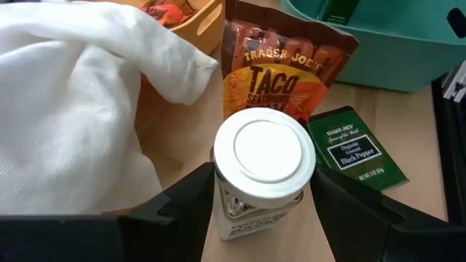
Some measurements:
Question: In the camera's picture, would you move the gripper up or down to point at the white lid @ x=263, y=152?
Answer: Up

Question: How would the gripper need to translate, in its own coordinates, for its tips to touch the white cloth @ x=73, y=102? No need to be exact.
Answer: Left 0.08 m, up 0.03 m, back 0.00 m

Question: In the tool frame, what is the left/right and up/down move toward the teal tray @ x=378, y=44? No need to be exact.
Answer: Right 0.12 m, up 0.06 m

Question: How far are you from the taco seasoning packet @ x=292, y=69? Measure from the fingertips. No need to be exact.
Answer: 0.08 m

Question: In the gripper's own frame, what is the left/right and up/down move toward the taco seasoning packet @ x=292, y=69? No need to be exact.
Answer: Right 0.03 m, up 0.04 m

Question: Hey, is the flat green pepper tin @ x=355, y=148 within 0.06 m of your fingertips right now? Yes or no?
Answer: No

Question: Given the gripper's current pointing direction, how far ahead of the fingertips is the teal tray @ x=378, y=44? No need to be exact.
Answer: 0.14 m

